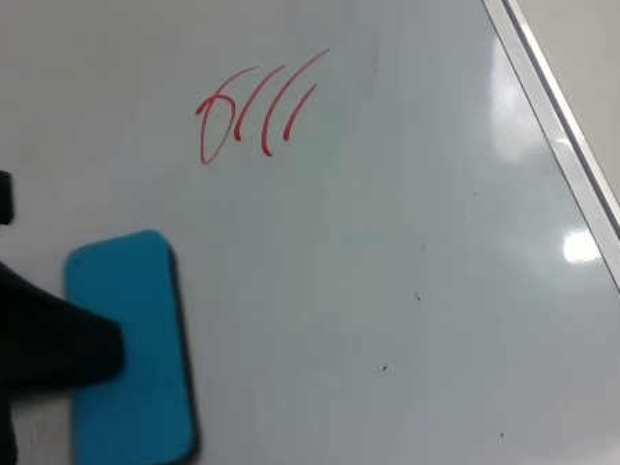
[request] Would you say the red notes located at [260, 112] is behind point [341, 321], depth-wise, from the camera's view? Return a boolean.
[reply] true
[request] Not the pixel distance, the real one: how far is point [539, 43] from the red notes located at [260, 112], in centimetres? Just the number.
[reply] 16.5
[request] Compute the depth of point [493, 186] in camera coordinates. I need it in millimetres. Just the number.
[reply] 422
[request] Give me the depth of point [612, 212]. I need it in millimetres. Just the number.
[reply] 404
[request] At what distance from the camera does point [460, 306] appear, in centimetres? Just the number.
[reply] 38.5
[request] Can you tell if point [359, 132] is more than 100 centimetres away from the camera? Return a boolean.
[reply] false
